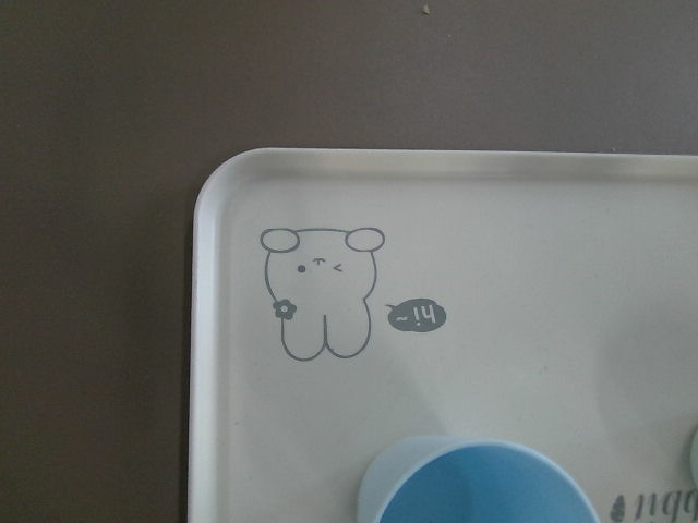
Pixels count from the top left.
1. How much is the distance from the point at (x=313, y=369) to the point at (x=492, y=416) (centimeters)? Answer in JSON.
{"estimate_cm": 8.7}
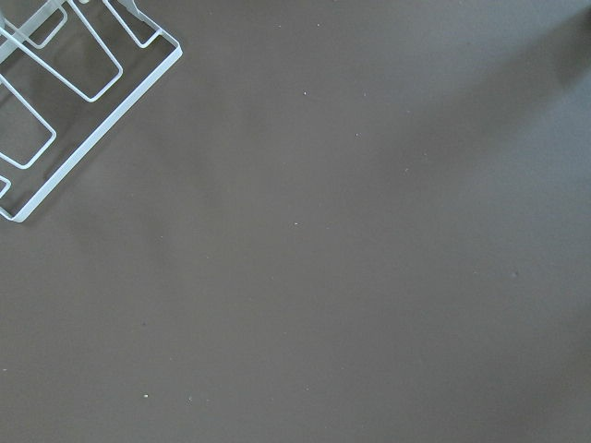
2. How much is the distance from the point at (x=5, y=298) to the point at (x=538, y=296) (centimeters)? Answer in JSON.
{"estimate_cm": 48.9}
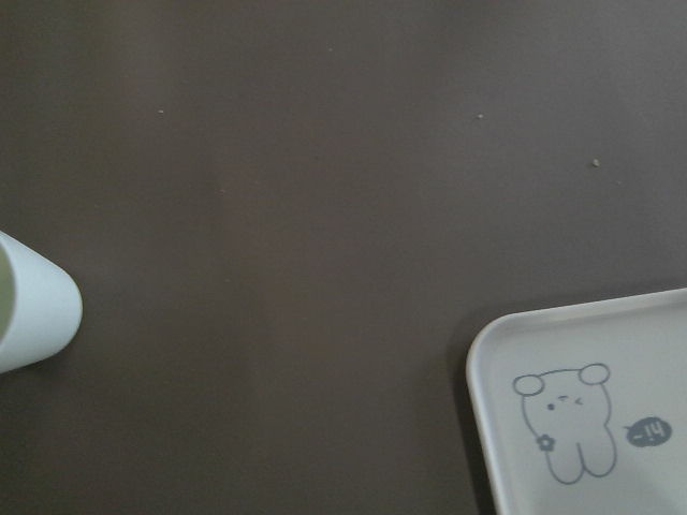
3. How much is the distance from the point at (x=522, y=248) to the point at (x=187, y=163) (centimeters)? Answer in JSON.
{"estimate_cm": 21.4}
